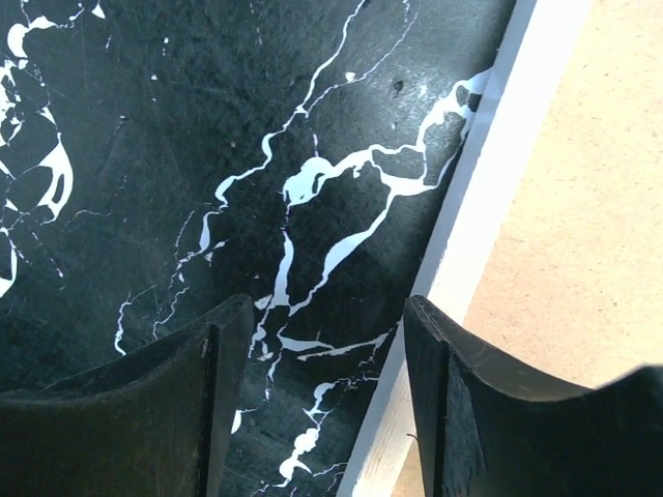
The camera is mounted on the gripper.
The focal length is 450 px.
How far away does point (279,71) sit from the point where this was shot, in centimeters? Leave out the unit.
15.0
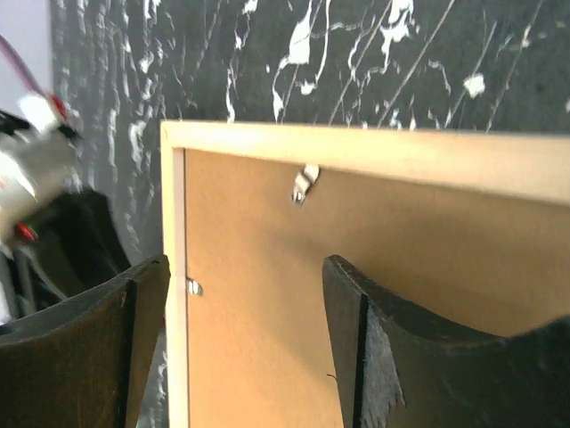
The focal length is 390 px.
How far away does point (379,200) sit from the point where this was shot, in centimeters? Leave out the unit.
14.7
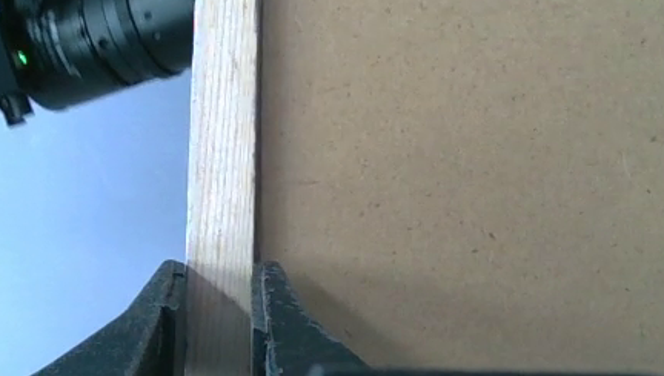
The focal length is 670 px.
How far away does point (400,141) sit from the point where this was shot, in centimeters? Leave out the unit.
16.5
